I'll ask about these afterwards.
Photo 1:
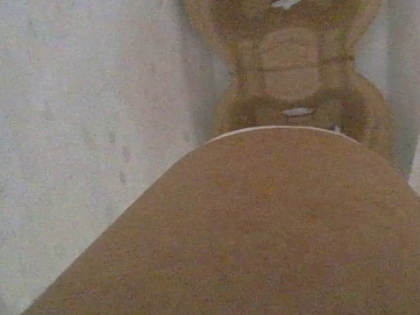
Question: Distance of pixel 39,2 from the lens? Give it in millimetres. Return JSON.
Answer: {"result_mm": 314}

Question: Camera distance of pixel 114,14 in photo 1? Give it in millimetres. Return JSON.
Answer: {"result_mm": 307}

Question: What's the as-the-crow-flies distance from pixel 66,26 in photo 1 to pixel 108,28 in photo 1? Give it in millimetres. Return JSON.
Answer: {"result_mm": 28}

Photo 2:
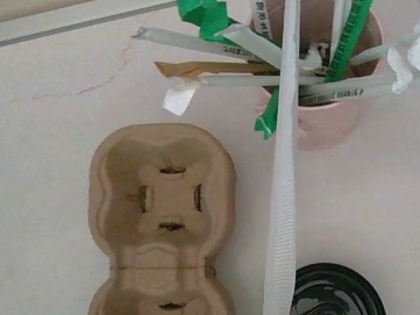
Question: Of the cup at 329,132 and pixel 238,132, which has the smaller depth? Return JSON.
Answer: {"result": "cup at 329,132"}

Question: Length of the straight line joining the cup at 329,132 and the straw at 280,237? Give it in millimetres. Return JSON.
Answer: {"result_mm": 260}

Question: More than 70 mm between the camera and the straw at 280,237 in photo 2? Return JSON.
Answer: {"result": true}

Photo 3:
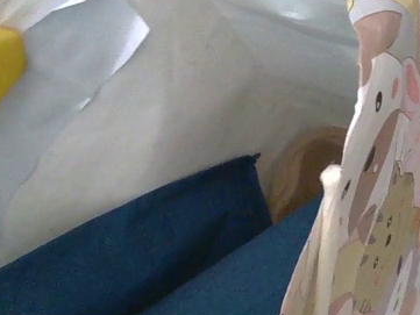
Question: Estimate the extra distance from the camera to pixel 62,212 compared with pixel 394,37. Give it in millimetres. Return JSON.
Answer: {"result_mm": 96}

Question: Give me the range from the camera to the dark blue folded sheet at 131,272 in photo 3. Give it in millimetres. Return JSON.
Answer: {"result_mm": 218}

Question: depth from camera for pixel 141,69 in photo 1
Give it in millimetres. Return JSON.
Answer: {"result_mm": 316}

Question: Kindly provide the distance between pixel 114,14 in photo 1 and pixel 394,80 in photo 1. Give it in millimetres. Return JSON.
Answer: {"result_mm": 183}

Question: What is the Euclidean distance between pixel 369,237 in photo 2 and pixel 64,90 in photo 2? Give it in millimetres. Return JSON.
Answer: {"result_mm": 320}

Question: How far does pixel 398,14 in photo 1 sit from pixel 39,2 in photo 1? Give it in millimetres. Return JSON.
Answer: {"result_mm": 226}

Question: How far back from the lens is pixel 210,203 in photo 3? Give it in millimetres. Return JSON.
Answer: {"result_mm": 255}

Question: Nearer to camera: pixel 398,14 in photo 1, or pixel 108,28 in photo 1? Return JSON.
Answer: {"result": "pixel 398,14 in photo 1"}

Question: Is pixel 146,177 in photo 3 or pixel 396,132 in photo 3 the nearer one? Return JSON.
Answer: {"result": "pixel 396,132 in photo 3"}

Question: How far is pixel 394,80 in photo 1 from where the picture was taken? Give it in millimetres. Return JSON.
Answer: {"result_mm": 278}

